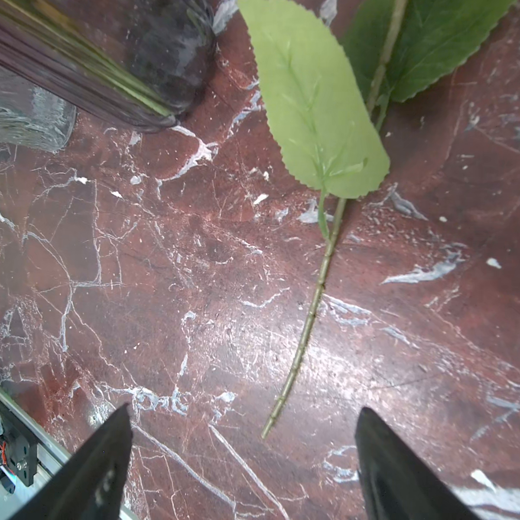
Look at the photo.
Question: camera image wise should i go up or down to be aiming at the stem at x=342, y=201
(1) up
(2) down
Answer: (1) up

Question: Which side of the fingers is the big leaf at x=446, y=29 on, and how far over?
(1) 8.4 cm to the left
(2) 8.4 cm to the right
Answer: (2) 8.4 cm to the right

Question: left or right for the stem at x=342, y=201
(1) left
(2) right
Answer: (2) right

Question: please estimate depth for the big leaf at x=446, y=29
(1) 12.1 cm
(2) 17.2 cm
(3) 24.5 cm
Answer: (1) 12.1 cm

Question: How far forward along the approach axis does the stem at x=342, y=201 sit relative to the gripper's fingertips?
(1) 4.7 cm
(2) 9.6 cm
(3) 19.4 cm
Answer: (2) 9.6 cm

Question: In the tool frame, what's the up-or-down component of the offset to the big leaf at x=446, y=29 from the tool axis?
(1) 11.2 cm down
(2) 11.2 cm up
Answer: (2) 11.2 cm up

